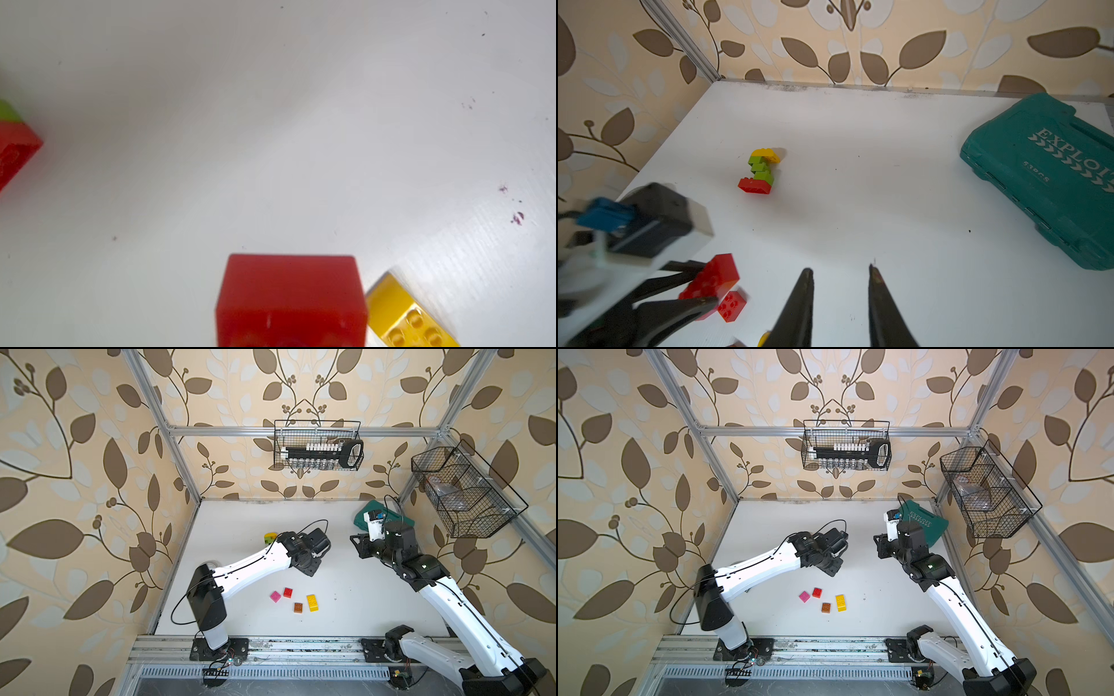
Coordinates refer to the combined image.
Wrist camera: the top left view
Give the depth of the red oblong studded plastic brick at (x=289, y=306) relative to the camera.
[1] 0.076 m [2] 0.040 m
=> [1]
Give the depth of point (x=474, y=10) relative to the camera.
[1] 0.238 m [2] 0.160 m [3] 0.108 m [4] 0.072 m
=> [1]
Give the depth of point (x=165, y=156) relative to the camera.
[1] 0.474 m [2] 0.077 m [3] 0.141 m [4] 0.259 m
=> [4]
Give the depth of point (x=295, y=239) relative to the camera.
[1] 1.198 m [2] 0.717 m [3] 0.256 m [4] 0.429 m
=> [3]
